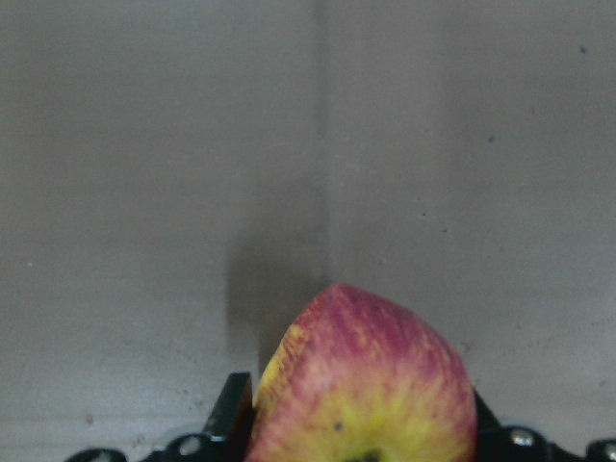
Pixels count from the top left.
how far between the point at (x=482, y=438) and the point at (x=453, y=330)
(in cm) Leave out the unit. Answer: 4.7
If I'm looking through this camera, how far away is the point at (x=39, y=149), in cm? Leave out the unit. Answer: 15.5
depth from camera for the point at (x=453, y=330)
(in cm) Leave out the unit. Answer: 16.0
